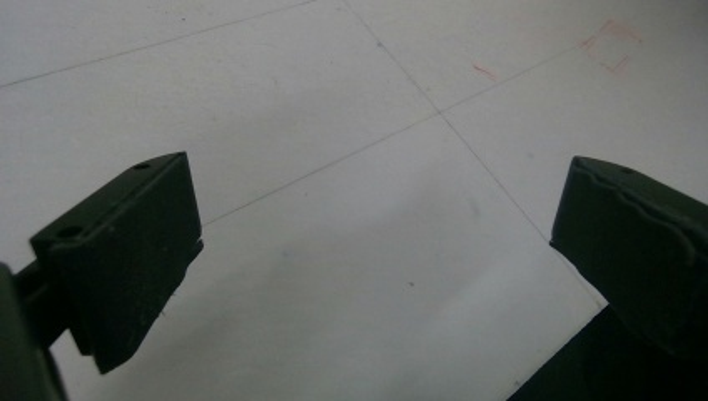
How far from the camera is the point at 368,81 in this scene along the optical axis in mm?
176

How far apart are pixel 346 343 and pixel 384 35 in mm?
154

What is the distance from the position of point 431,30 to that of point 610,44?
11.6cm

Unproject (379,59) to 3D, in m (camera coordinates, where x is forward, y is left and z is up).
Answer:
(0.183, -0.013, 0.072)

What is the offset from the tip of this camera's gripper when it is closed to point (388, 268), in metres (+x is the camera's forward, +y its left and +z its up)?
(0.028, -0.008, -0.030)

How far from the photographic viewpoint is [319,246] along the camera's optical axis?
13.5cm

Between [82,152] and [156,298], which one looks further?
[82,152]

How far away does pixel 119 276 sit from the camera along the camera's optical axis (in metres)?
0.061

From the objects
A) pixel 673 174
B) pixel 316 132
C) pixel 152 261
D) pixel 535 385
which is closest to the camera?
pixel 152 261

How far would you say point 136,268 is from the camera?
0.214 ft

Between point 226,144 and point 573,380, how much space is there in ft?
0.512

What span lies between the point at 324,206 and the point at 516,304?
0.272ft

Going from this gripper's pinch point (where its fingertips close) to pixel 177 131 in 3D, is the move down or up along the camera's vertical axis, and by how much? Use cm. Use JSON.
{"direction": "up", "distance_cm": 2.4}

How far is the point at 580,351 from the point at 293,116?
0.481 ft

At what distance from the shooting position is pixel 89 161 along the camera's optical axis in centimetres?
13.4

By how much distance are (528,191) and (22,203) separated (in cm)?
19.7

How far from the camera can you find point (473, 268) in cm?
14.2

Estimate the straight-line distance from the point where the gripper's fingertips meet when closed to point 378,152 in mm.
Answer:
53

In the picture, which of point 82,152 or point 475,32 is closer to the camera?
point 82,152

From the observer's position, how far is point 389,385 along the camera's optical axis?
0.389ft

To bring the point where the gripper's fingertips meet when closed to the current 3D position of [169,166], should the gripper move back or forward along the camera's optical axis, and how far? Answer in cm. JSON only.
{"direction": "back", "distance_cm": 3.1}

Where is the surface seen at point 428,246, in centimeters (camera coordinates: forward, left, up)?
(14.3, -2.9, -1.8)

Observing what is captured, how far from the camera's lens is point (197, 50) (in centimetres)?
16.6

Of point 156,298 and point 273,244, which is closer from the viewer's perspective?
point 156,298

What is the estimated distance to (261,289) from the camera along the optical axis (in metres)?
0.125

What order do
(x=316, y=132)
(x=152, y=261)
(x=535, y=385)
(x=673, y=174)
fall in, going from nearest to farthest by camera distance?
(x=152, y=261) < (x=535, y=385) < (x=316, y=132) < (x=673, y=174)

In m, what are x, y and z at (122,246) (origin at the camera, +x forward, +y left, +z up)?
(0.062, 0.040, -0.008)
